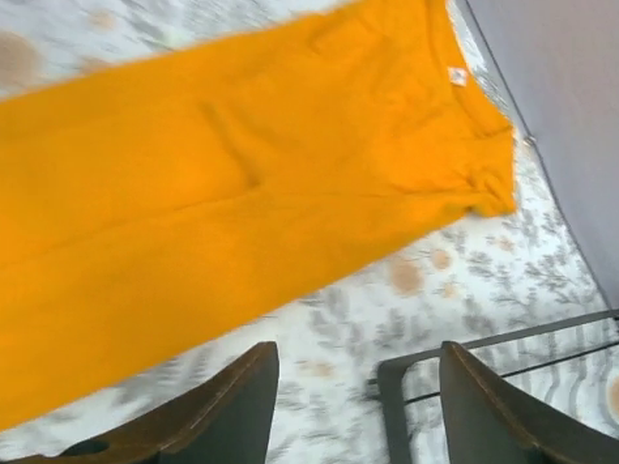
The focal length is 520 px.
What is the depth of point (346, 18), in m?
0.423
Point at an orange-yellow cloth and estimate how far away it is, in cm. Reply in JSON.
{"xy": [140, 207], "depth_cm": 35.2}
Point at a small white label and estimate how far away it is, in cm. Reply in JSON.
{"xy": [459, 76], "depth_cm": 45.9}
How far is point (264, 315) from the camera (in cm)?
38.1
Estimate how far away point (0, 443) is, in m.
0.314
